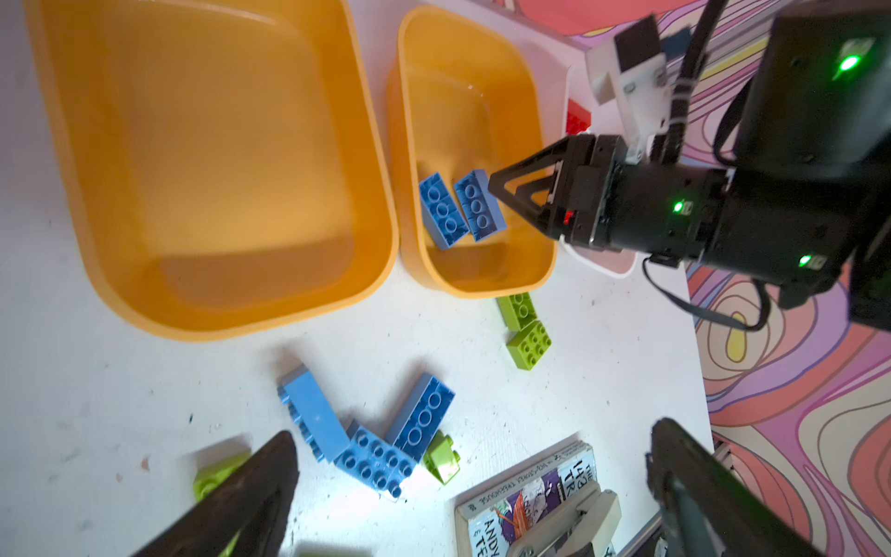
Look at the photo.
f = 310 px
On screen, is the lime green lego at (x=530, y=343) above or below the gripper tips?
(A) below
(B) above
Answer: B
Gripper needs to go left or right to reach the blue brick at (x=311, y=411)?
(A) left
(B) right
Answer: A
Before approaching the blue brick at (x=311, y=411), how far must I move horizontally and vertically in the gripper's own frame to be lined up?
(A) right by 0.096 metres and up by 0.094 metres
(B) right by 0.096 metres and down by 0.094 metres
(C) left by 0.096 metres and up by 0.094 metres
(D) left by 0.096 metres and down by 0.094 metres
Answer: D
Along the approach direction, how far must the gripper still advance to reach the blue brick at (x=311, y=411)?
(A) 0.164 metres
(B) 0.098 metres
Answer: B
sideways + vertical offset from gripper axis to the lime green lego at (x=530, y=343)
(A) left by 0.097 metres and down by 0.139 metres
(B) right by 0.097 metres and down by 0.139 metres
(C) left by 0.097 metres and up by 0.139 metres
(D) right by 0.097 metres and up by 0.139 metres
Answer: B
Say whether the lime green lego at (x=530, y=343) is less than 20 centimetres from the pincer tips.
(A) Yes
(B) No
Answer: B
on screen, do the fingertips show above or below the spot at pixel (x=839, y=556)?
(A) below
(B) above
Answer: B
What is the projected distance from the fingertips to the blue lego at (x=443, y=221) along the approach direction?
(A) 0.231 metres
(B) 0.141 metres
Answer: A
